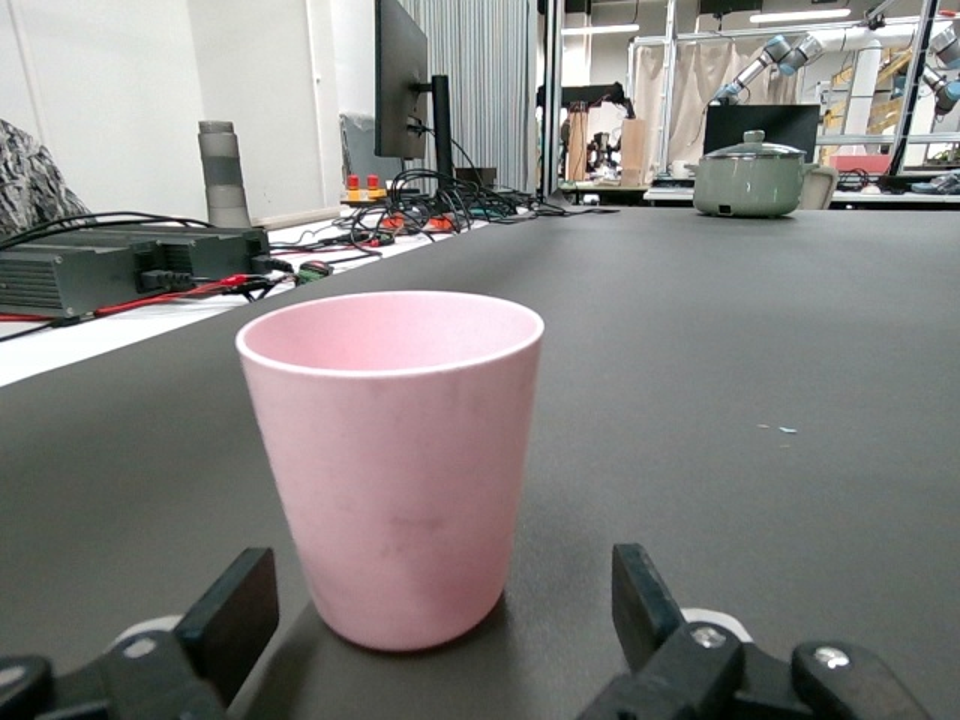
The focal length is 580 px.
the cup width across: 61 millimetres
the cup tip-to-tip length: 101 millimetres
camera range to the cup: 120 millimetres
